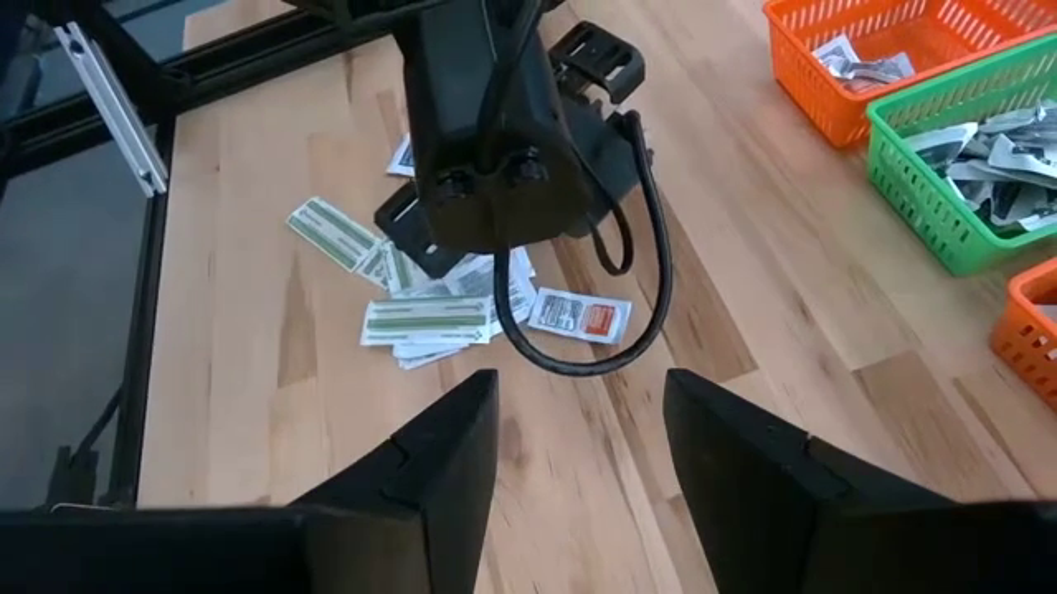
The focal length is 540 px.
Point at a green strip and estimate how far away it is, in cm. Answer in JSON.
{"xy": [324, 245], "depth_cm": 42.1}
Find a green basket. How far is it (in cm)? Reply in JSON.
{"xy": [1003, 83], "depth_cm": 32.6}
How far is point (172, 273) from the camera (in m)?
0.441
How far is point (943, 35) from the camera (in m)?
0.393
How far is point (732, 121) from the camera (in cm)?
40.2
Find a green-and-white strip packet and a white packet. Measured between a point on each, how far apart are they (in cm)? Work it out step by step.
Green-and-white strip packet: pixel (441, 320), depth ≈ 36.1 cm
White packet: pixel (578, 315), depth ≈ 34.8 cm
Difference across the image ≈ 9.2 cm
Depth difference = 36.1 − 34.8 = 1.3 cm
Straight-line distance = √(difference across the image² + depth difference²) = √(9.2² + 1.3²) = 9.3 cm
